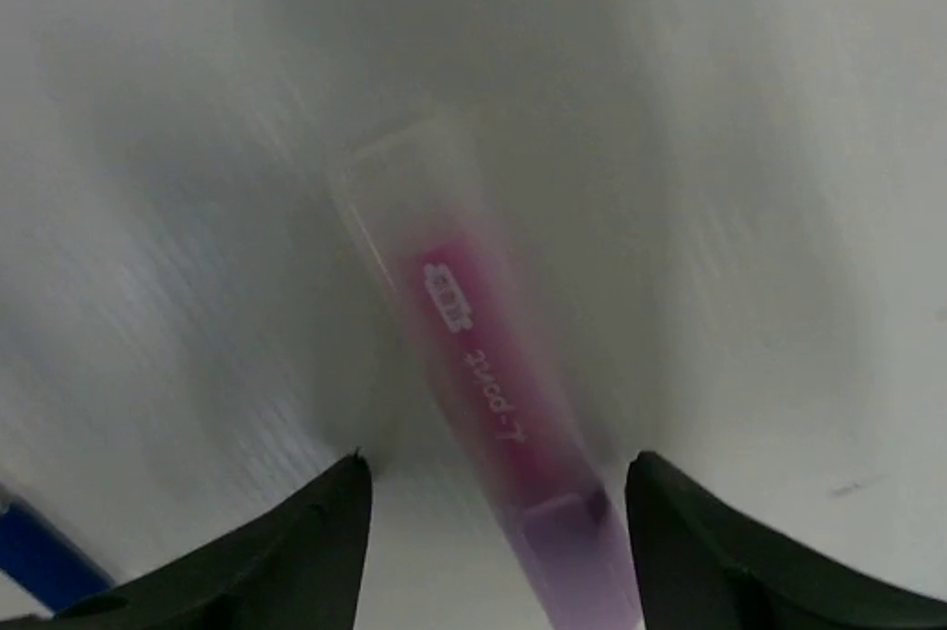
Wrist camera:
What's the horizontal offset of the pink marker at (481, 416) from the tool tip in this view?
Answer: left by 0.1 in
